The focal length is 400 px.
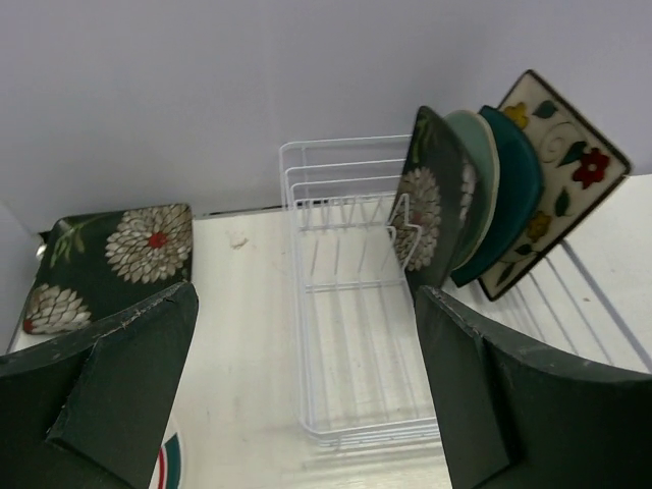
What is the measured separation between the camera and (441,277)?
0.424 meters

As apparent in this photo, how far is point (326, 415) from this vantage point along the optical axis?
42.3 centimetres

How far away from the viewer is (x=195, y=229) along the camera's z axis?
59.3 cm

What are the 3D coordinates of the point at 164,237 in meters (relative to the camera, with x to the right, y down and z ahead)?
(-0.218, -0.015, 0.565)

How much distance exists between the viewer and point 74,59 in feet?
1.413

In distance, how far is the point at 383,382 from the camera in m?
0.445

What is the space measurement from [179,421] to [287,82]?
411 millimetres

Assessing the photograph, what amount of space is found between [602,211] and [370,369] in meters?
0.467

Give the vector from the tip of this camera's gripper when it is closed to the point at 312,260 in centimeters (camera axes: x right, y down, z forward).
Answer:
(-0.3, 0.0, 40.9)

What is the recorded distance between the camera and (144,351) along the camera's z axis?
0.108 meters

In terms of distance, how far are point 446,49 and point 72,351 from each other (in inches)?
21.05

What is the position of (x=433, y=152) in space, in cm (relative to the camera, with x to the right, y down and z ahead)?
(13.4, -11.2, 46.4)

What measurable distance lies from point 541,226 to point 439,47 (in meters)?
0.249

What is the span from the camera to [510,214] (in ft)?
1.403

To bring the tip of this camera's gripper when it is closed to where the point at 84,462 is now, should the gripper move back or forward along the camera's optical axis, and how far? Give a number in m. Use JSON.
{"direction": "back", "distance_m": 0.068}

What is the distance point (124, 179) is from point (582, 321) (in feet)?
2.086

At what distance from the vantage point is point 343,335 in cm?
48.1

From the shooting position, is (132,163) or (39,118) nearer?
(39,118)

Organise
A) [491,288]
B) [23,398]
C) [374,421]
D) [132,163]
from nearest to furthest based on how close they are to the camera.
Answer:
1. [23,398]
2. [374,421]
3. [491,288]
4. [132,163]

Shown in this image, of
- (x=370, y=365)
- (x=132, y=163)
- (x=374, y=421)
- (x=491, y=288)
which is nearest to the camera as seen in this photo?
(x=374, y=421)

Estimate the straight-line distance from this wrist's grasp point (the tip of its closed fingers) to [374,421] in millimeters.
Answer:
322

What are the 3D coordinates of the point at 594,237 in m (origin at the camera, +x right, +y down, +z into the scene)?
(0.409, -0.016, 0.586)

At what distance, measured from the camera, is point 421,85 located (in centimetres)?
52.8

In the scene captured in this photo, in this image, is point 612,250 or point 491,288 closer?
point 491,288

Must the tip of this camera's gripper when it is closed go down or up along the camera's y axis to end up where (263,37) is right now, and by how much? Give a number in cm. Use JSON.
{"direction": "up", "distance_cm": 25.5}

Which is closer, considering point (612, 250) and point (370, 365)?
point (370, 365)

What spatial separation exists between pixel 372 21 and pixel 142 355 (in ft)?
1.527
